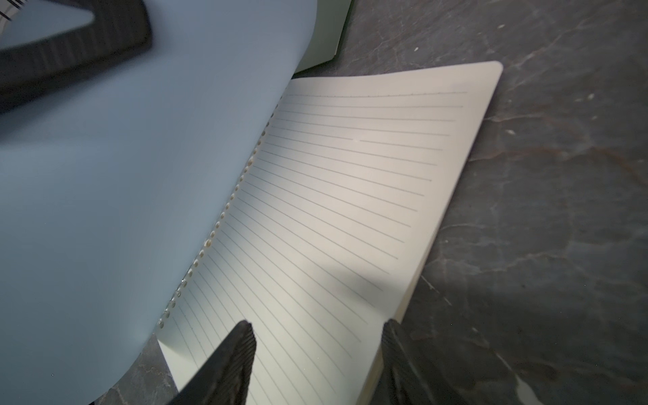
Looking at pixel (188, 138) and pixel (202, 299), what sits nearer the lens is pixel (188, 138).
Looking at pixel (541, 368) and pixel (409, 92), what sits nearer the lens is pixel (541, 368).
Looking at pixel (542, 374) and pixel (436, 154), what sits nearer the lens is pixel (542, 374).
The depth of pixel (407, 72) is 6.0 inches.
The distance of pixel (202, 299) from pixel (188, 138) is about 5.2 inches.
